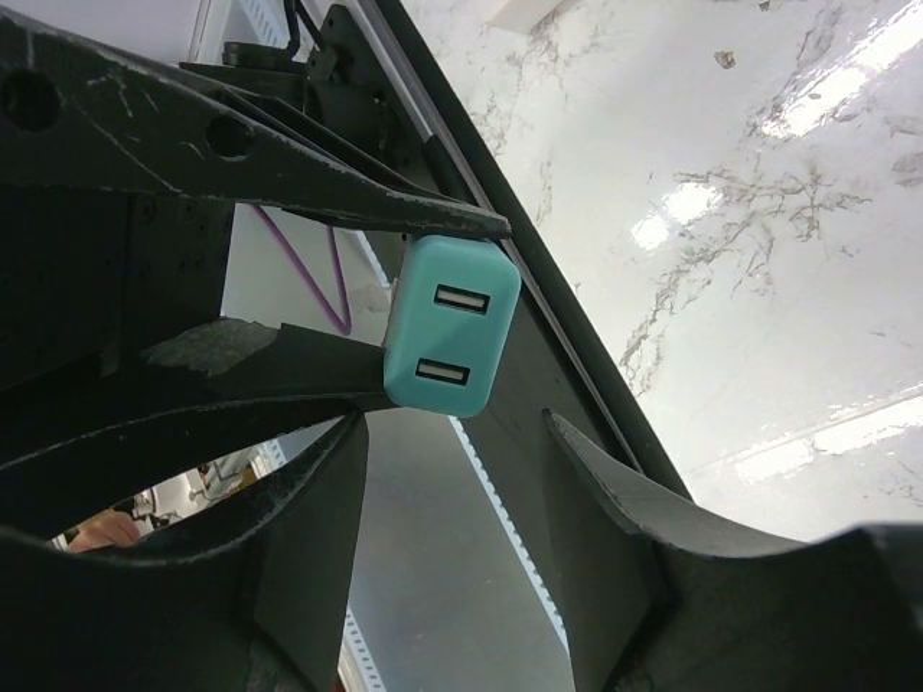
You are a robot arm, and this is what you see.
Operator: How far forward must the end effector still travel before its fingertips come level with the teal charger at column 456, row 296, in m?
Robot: 0.012
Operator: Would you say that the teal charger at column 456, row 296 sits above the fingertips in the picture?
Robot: yes
